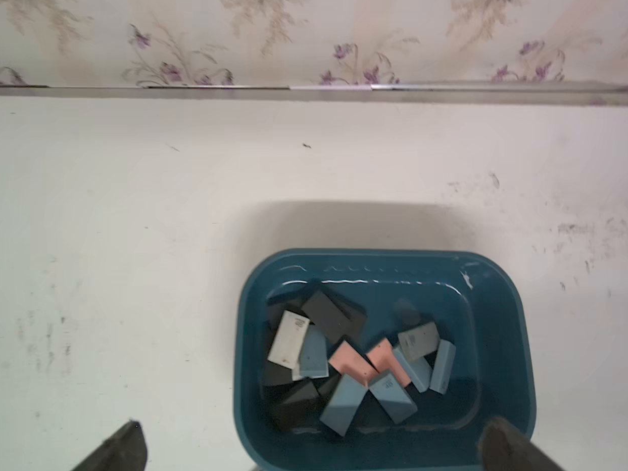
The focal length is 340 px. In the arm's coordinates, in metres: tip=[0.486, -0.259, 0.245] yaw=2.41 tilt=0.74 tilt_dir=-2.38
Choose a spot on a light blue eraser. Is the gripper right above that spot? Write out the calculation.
Light blue eraser: pixel (349, 391)
Spot straight below the gripper: (300, 373)
Offset right in the image ≈ 0.046 m
Offset up in the image ≈ -0.015 m
Image right, in the arm's axes = (cos(yaw), sin(yaw)) = (cos(2.41), sin(2.41)) = (-0.744, 0.668)
Image up, in the arm's axes = (-sin(yaw), cos(yaw)) = (-0.668, -0.744)
Move = offset right × image right + offset up × image up = 0.046 × (-0.744, 0.668) + (-0.015) × (-0.668, -0.744) = (-0.024, 0.042) m
Goal = tip + move = (0.486, -0.259) + (-0.024, 0.042) = (0.462, -0.217) m
Length of the move = √((-0.024)² + 0.042²) = 0.048 m
Lined up (within 0.02 m)? 0.048 ≥ 0.02, so no
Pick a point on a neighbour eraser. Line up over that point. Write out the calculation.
Neighbour eraser: pixel (346, 360)
Spot straight below the gripper: (300, 373)
Offset right in the image ≈ 0.044 m
Offset up in the image ≈ 0.010 m
Image right, in the arm's axes = (cos(yaw), sin(yaw)) = (cos(2.41), sin(2.41)) = (-0.744, 0.668)
Image up, in the arm's axes = (-sin(yaw), cos(yaw)) = (-0.668, -0.744)
Move = offset right × image right + offset up × image up = 0.044 × (-0.744, 0.668) + 0.010 × (-0.668, -0.744) = (-0.039, 0.022) m
Goal = tip + move = (0.486, -0.259) + (-0.039, 0.022) = (0.447, -0.237) m
Length of the move = √((-0.039)² + 0.022²) = 0.045 m
Already lined up (within 0.02 m)? 0.045 ≥ 0.02, so no
